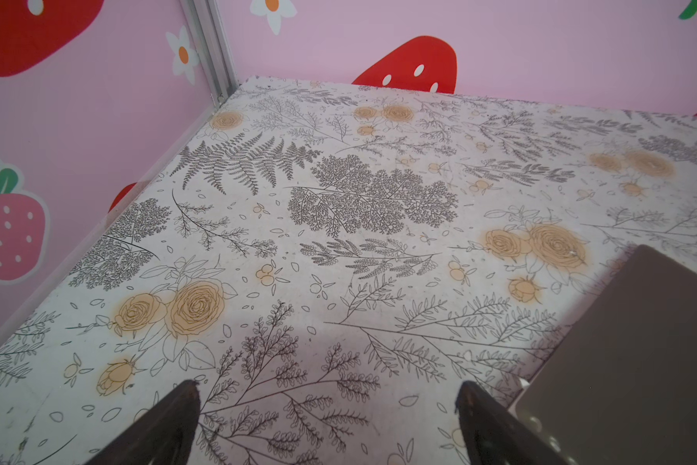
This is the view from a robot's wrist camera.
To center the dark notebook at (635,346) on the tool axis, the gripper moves 17.3 cm right and 2.9 cm down.
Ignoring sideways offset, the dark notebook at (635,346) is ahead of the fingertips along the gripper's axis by 4.6 cm.
